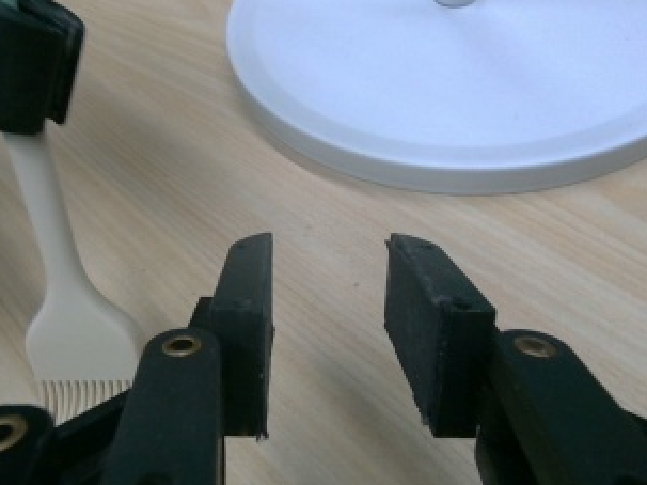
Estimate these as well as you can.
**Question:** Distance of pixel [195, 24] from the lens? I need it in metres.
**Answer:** 0.241 m.

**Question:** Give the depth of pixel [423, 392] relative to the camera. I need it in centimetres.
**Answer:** 8.1 cm.

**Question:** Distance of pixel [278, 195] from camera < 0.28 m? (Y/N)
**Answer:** Y.

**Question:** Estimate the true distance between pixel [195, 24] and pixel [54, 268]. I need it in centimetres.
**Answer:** 17.6 cm.

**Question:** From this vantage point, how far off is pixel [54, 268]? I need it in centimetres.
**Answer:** 11.5 cm.

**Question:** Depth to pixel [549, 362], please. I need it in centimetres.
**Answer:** 6.7 cm.

